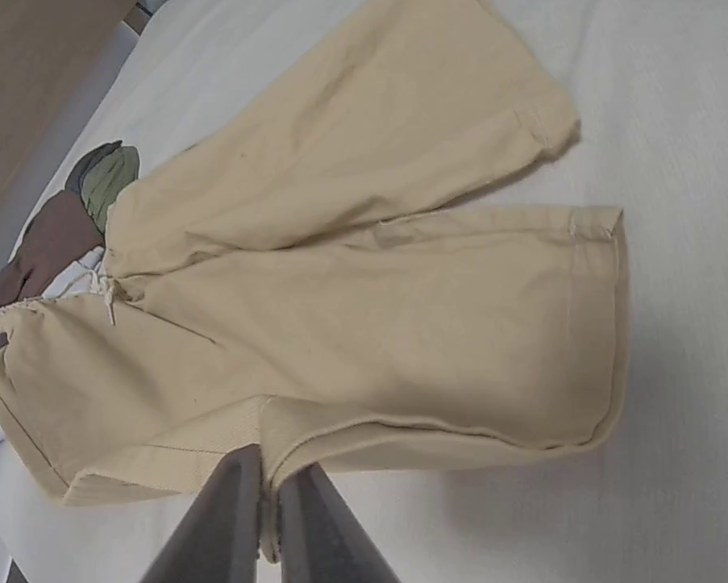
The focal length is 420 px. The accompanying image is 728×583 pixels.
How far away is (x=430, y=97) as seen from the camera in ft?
0.859

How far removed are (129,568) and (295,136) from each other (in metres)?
0.350

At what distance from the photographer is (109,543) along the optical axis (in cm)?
26.0

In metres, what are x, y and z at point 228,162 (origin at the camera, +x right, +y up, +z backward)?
(-0.115, 0.111, -0.337)

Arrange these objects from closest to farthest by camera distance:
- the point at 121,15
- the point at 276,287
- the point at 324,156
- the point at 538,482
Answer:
the point at 538,482, the point at 276,287, the point at 324,156, the point at 121,15

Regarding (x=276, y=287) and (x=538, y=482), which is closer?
(x=538, y=482)

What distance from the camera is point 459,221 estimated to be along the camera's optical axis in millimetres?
218

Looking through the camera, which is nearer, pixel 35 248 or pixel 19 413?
pixel 19 413

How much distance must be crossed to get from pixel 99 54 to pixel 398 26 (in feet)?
3.937

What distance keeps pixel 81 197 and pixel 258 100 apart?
382mm

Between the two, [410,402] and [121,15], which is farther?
[121,15]

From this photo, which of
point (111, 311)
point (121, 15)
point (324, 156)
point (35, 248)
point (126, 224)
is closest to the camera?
point (324, 156)

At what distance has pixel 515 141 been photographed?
20.5 cm

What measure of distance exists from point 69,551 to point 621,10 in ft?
1.892

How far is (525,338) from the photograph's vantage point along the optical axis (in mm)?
174

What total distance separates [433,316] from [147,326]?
228 millimetres

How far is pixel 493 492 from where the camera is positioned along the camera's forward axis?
17.2 centimetres

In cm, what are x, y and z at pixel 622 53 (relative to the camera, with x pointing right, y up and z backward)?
(15.7, 12.8, -20.7)

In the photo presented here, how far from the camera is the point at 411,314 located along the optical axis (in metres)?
0.201

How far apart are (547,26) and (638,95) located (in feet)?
0.294

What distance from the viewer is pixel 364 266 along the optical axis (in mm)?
226

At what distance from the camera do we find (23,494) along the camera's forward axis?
34.2 centimetres

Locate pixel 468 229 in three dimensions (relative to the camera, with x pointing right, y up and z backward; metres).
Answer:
(0.054, 0.031, -0.216)
